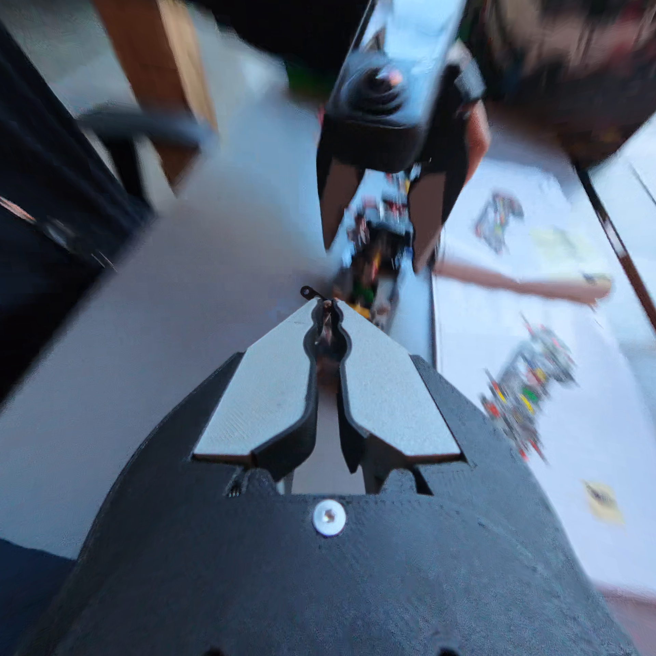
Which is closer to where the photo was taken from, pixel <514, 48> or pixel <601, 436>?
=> pixel <601, 436>
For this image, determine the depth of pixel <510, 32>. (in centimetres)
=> 50.8 cm
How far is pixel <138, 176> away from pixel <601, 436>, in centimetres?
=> 76.9 cm
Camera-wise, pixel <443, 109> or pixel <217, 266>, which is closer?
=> pixel <443, 109>
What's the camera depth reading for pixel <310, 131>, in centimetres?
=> 45.2 cm
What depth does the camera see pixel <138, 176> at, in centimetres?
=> 52.9 cm
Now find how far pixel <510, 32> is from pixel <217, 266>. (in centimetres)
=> 69.5 cm
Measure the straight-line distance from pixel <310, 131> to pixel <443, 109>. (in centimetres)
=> 35.7 cm
